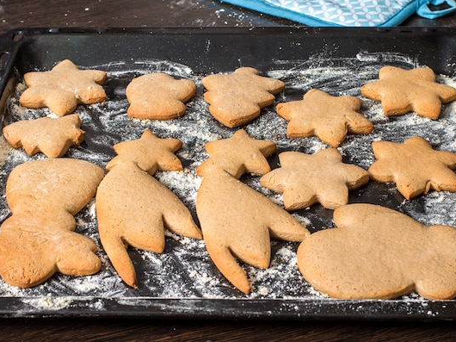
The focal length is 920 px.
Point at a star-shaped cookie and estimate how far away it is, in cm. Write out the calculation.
Position in the image: (314, 179)
Opposite edges: (260, 180), (368, 177)
Apparent span = √((368 - 260)² + (180 - 177)²) = 108 px
Physical span ≈ 9.3 cm
Distance from the camera = focal length · physical span / apparent span = 920 · 9.3 / 108 = 79.2 cm
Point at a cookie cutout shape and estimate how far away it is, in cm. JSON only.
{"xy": [385, 256], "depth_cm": 72.0}
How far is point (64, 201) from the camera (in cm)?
77.4
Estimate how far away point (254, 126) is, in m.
0.870
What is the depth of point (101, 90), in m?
0.894
